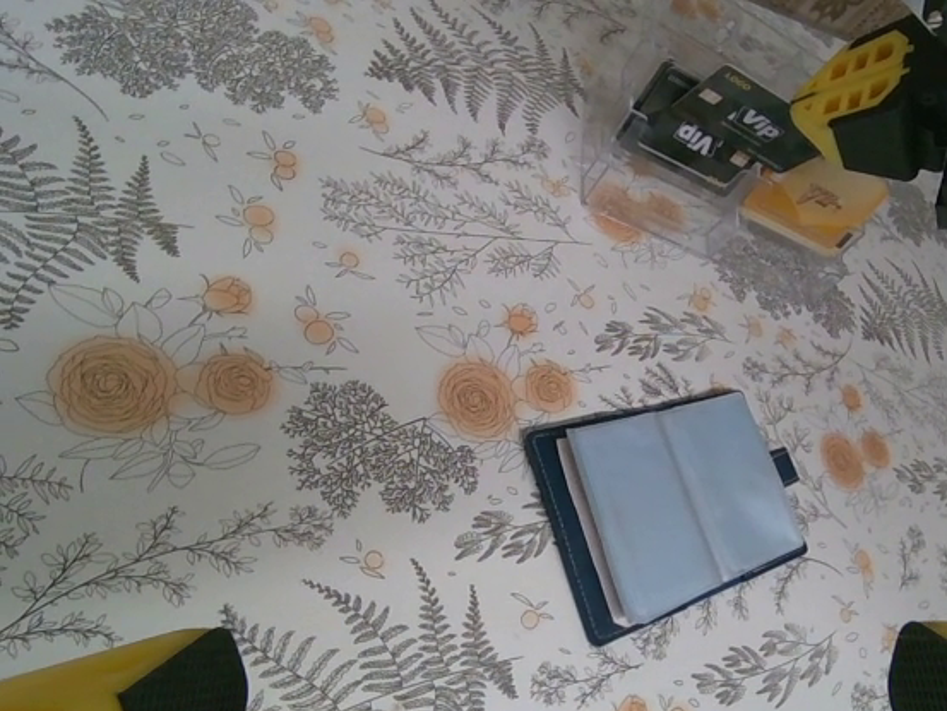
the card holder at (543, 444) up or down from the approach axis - down
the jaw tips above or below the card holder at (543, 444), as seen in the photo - below
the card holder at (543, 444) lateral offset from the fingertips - left: 7mm
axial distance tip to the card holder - 214mm
